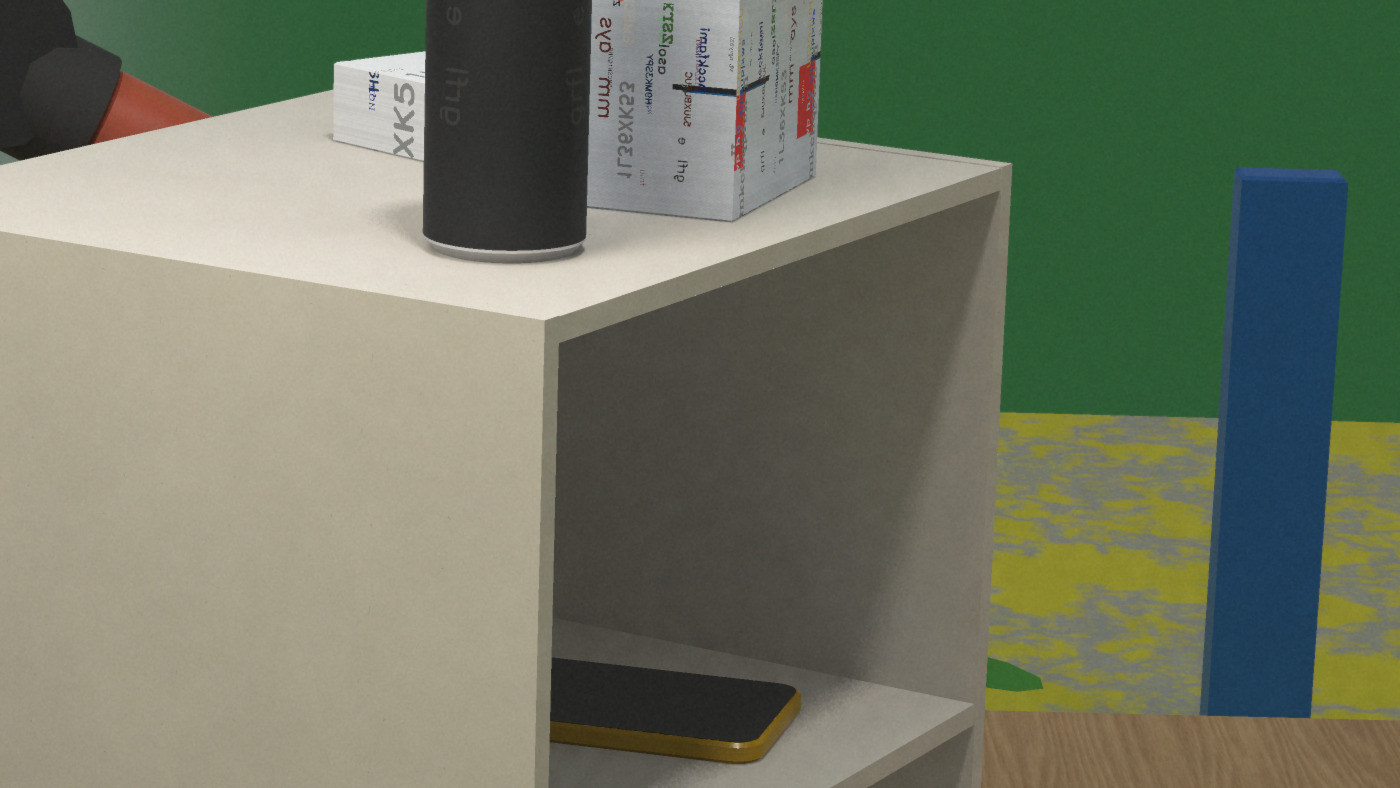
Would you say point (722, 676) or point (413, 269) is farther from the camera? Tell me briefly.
Point (722, 676) is the more distant one.
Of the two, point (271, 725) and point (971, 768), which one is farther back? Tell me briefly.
Probably point (971, 768).
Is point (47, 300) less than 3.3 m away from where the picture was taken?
yes
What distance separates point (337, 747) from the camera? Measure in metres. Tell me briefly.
The depth is 1.3 m.
